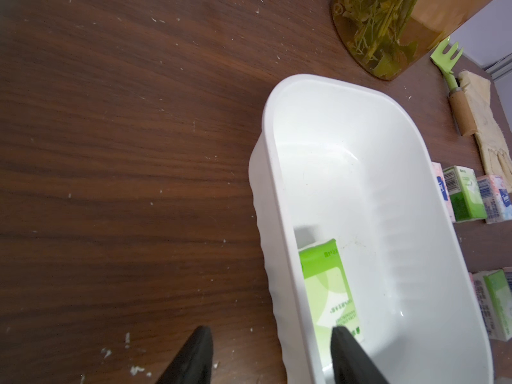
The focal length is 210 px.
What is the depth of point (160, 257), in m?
0.142
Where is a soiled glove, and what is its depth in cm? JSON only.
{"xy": [497, 162], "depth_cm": 43.5}
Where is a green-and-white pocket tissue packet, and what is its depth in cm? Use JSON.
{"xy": [329, 293], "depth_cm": 15.5}
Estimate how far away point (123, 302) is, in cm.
12.8
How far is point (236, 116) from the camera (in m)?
0.193
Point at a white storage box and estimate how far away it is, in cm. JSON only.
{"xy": [344, 181], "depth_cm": 23.1}
